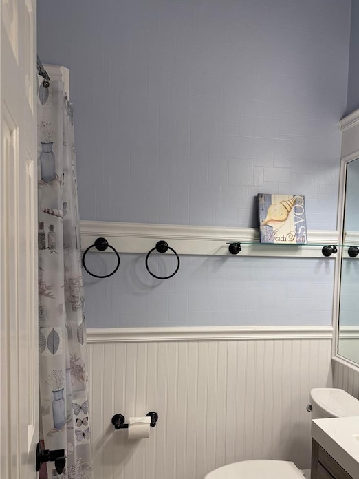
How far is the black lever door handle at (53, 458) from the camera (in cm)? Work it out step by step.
Endpoints: (38, 442), (38, 471)
Actual span ≈ 7.0 cm
Apparent span = 471 − 442 = 29 px
Focal length ≈ 430 px
Depth = focal length × actual span ÷ apparent span = 430 × 7.0 ÷ 29 = 103.8 cm
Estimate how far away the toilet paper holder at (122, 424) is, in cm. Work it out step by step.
Endpoints: (111, 422), (158, 419)
Actual span ≈ 23.7 cm
Apparent span = √((158 − 111)² + (422 − 419)²) = 47 px
Depth = focal length × actual span ÷ apparent span = 430 × 23.7 ÷ 47 = 216.8 cm
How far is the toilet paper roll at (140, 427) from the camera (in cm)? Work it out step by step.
Endpoints: (127, 428), (151, 428)
Actual span ≈ 11.5 cm
Apparent span = 151 − 127 = 24 px
Depth = focal length × actual span ÷ apparent span = 430 × 11.5 ÷ 24 = 206.0 cm
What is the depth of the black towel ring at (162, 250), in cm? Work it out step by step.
Endpoints: (149, 250), (176, 274)
Actual span ≈ 18.2 cm
Apparent span = √((176 − 149)² + (274 − 250)²) = 36 px
Depth = focal length × actual span ÷ apparent span = 430 × 18.2 ÷ 36 = 217.4 cm
